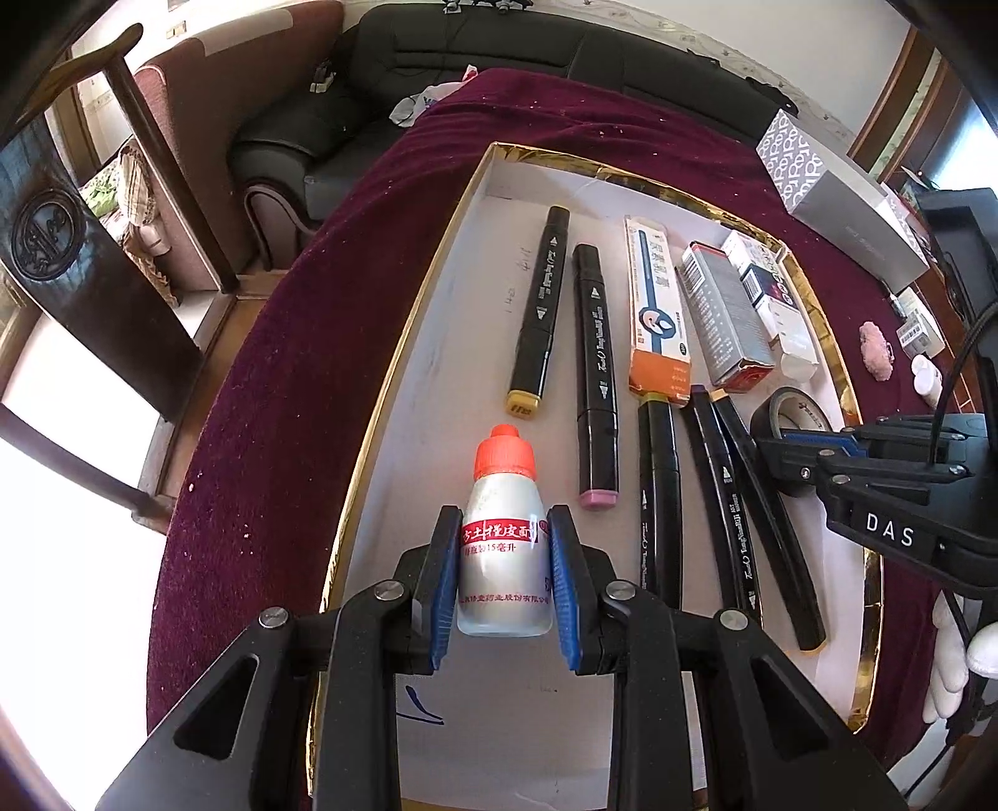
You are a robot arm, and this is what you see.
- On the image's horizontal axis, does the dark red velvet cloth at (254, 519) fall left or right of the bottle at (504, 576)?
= left
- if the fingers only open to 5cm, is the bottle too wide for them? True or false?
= false
